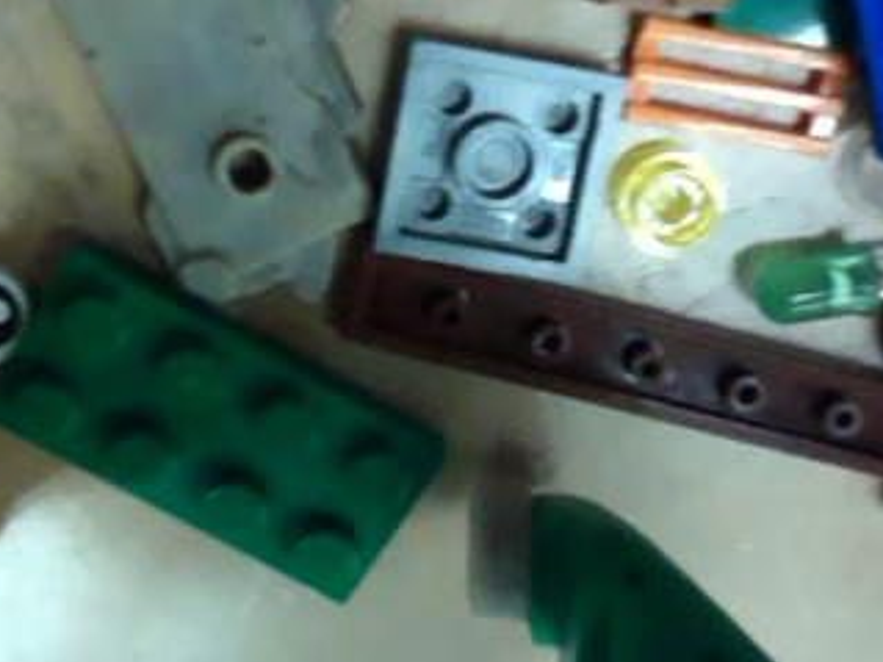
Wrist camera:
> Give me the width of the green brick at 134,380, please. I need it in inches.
Approx. 0.7 inches.
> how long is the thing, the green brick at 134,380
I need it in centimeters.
Approx. 3.6 centimeters.
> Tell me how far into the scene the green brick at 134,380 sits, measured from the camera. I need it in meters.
Approx. 0.082 meters.
